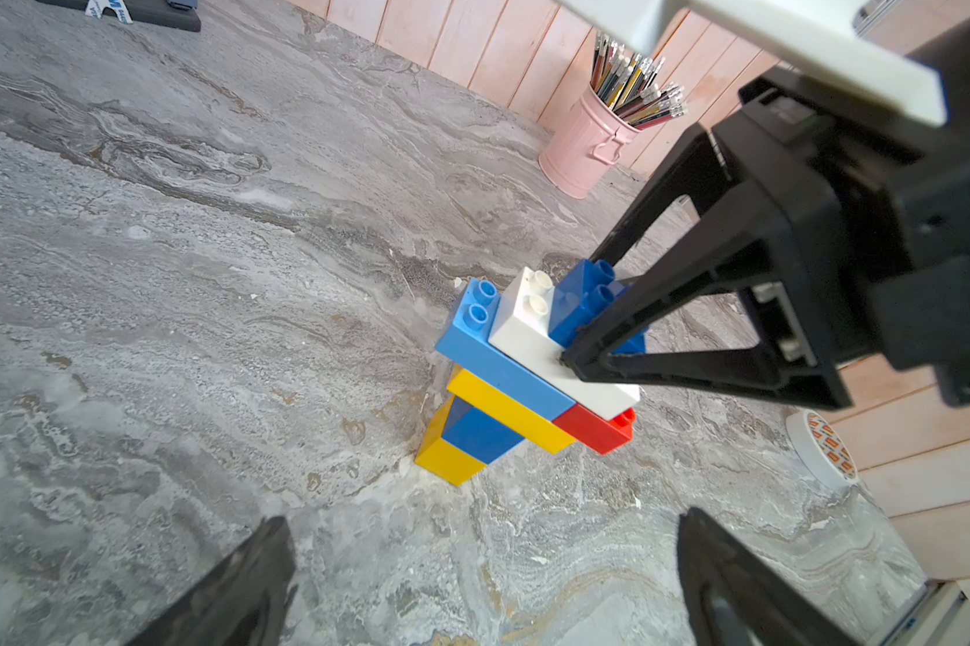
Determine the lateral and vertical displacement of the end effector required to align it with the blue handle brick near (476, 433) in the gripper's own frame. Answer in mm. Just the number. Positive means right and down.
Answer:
[-5, 52]
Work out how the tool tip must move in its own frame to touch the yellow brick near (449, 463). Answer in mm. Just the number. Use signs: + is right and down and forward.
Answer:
[-20, 85, 96]
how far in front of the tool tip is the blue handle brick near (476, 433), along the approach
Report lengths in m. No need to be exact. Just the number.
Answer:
0.08
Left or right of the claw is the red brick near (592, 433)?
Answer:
right
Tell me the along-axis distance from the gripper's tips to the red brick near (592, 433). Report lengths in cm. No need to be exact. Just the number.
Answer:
6
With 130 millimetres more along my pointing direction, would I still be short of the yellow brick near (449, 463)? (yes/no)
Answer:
No
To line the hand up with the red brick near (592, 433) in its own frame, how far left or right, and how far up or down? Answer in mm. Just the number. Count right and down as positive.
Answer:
[44, 28]
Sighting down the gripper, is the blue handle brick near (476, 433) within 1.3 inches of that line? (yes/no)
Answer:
No
